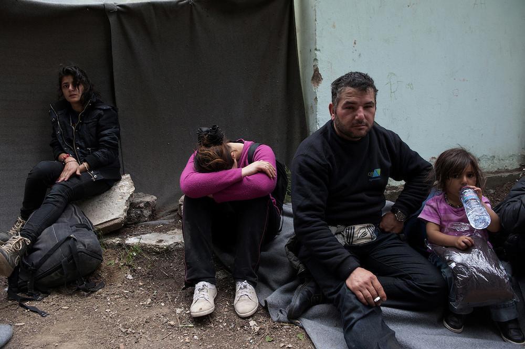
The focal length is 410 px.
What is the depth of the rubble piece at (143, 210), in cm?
382.4
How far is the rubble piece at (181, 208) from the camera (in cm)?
388.3
